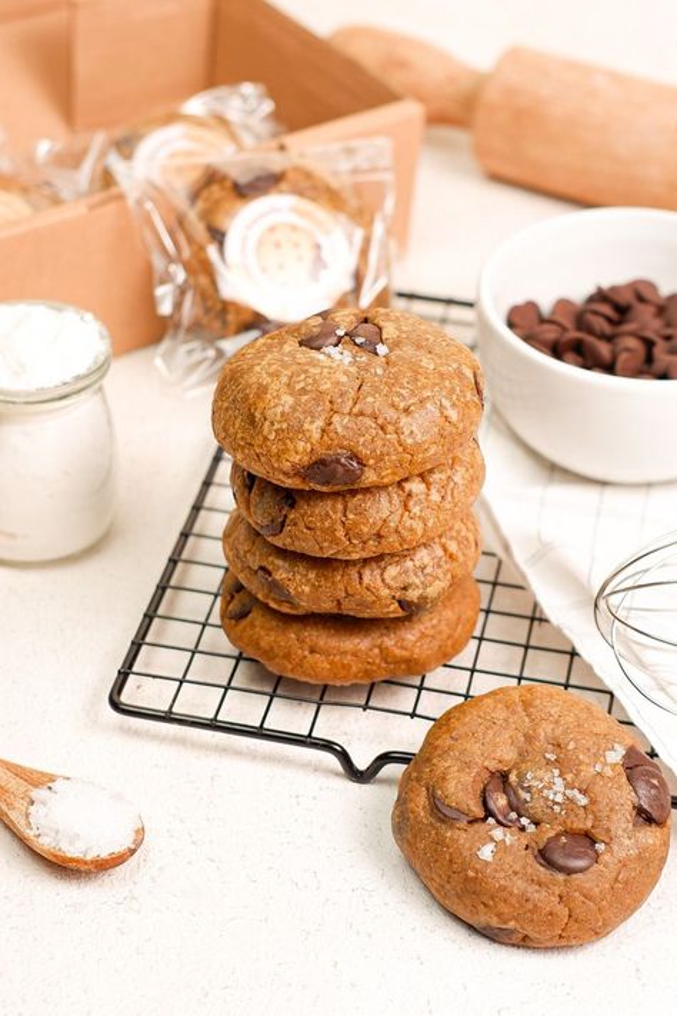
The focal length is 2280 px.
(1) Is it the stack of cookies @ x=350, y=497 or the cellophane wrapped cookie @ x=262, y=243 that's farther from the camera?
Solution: cellophane wrapped cookie
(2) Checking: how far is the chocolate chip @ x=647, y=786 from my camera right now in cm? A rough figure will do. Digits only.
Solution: 65
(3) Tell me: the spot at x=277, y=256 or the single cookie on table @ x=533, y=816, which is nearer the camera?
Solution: single cookie on table @ x=533, y=816
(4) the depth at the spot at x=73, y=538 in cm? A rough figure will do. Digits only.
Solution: 77
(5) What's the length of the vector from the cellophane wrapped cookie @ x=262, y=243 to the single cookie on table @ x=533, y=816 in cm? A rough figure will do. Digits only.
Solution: 29
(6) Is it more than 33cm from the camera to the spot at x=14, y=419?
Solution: yes
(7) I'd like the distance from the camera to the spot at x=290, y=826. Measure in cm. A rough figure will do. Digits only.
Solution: 68
